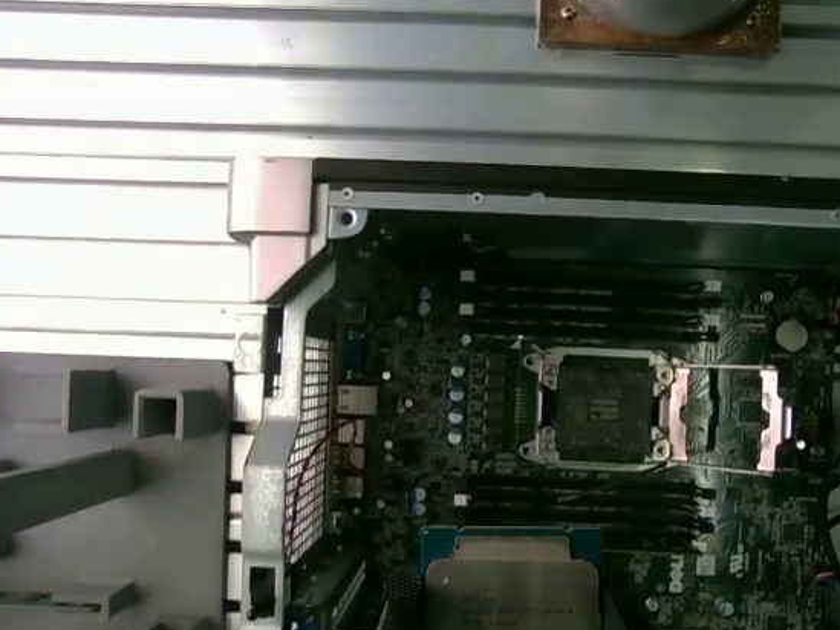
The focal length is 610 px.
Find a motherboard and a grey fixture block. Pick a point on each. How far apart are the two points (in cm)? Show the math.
Motherboard: at (646, 405), depth ≈ 37.5 cm
Grey fixture block: at (179, 413), depth ≈ 35.8 cm
Difference across the image ≈ 28.1 cm
Depth difference = 37.5 − 35.8 = 1.7 cm
Straight-line distance = √(difference across the image² + depth difference²) = √(28.1² + 1.7²) = 28.2 cm
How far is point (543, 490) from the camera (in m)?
0.378
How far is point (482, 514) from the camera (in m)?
0.374
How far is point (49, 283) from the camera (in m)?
0.406
